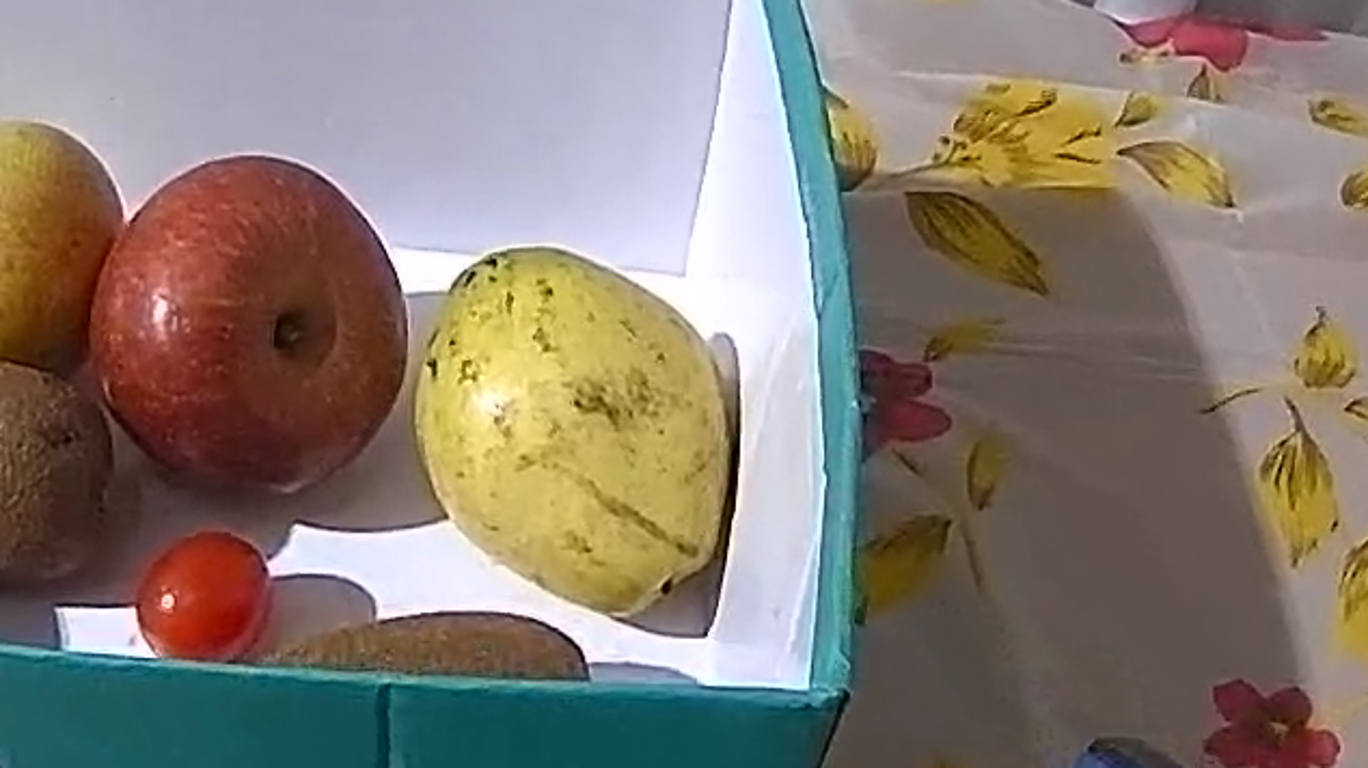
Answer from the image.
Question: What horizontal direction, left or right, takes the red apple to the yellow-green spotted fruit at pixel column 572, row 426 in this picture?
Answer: right

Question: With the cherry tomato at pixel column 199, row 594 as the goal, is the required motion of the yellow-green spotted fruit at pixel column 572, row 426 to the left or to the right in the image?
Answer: left

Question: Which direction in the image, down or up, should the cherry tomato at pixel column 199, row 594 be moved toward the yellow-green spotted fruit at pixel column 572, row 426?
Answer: up

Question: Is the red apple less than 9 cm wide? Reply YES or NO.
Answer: YES

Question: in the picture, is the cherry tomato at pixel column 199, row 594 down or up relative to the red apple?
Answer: down

